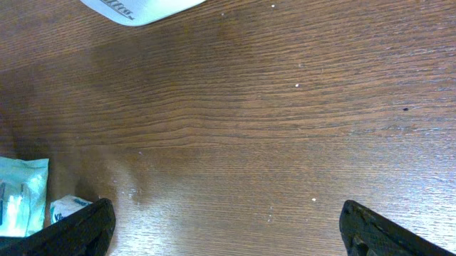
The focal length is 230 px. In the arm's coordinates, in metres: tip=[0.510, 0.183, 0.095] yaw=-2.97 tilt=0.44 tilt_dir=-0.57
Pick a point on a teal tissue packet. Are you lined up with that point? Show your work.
Teal tissue packet: pixel (23, 173)
Where the gripper would land: (266, 154)
Gap right in the picture ≈ -0.274 m
Gap up in the picture ≈ -0.043 m
Picture right, in the arm's axes = (cos(yaw), sin(yaw)) = (cos(-2.97), sin(-2.97)) = (-0.985, -0.171)
Picture up, in the arm's axes = (-sin(yaw), cos(yaw)) = (0.171, -0.985)
Move = gap right × picture right + gap up × picture up = -0.274 × (-0.985, -0.171) + (-0.043) × (0.171, -0.985) = (0.263, 0.089) m
New position = tip + move = (0.510, 0.183) + (0.263, 0.089) = (0.773, 0.272) m
Distance to move = √(0.263² + 0.089²) = 0.278 m
Lined up (within 0.02 m)? 0.278 ≥ 0.02, so no
